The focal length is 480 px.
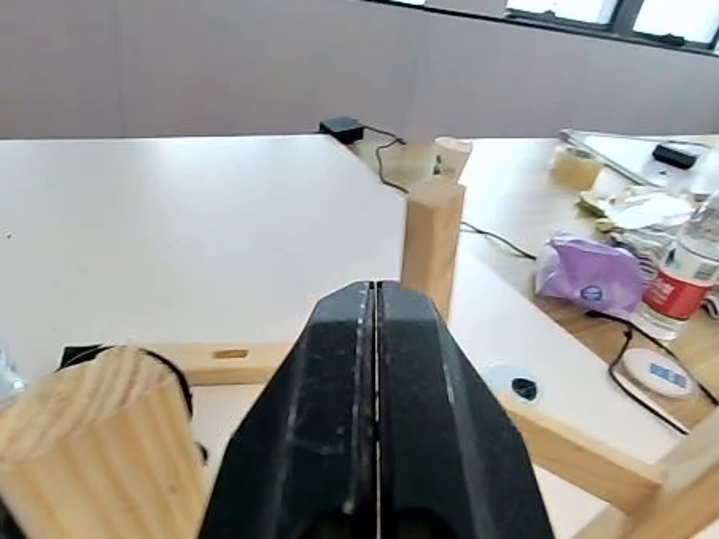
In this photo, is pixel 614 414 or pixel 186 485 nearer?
pixel 186 485

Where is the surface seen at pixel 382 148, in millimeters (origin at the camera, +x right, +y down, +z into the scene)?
(50, -259, 1037)

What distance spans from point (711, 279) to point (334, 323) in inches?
25.20

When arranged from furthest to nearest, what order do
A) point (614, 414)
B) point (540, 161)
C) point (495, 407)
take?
point (540, 161) > point (614, 414) > point (495, 407)

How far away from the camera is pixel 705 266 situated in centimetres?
55.7

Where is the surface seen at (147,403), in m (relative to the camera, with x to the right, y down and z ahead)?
(-0.052, 0.033, 0.119)

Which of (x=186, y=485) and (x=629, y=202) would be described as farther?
(x=629, y=202)

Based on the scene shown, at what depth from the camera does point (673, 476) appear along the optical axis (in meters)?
0.200

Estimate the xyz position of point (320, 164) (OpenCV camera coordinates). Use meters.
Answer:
(-0.073, -0.198, 0.913)

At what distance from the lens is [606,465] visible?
0.699ft

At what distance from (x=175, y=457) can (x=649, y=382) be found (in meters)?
0.526

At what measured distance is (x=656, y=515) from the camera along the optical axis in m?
0.199

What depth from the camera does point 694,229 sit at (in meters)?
0.559

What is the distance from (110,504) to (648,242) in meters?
0.829

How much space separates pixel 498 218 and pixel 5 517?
770 mm

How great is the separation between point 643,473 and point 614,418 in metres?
0.278

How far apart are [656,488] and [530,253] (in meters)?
0.558

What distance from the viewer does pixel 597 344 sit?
1.860 ft

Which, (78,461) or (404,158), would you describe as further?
(404,158)

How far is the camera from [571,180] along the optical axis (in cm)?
105.4

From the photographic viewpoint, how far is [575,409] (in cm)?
45.8

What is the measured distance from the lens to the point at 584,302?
2.047 feet

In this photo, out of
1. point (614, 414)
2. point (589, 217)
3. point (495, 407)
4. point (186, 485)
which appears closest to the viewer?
point (495, 407)
